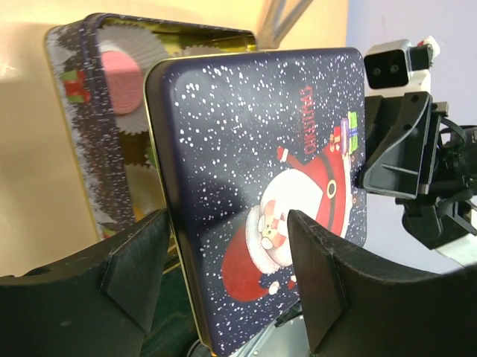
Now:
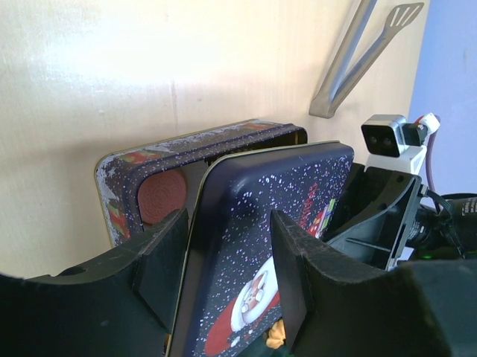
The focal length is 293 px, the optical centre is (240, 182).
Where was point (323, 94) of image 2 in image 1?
[266, 28]
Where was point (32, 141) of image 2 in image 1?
out of view
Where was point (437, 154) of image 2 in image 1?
hidden
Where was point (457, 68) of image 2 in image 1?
[378, 30]
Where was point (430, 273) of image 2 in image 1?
on the gripper
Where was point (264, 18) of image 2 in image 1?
out of view
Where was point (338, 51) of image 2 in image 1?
out of view
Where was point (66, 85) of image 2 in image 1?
out of view
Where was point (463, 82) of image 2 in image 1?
[385, 43]
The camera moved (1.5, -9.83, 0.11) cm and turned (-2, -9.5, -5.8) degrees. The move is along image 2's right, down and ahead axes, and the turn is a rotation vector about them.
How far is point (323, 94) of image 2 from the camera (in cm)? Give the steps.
Match in image 1: (266, 28)
Lens distortion: small
Without the rotation = (266, 28) rotated by (2, 9.5, 5.8) degrees = (334, 15)
Shift in y = 15 - 94 = -79 px
Pixels from centre = 15 - 182 = -167 px
Depth = (focal length * move down - pixels from centre * move ahead) / shift = (293 * (-9.83) - (-167) * 0.11) / (-79) = (-2880.19 - (-18.37)) / (-79) = -2861.82 / (-79) = 36.2 cm
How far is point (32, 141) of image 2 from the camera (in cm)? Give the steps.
Match in image 1: out of view, so can't triangulate
Estimated depth: about 16.1 cm
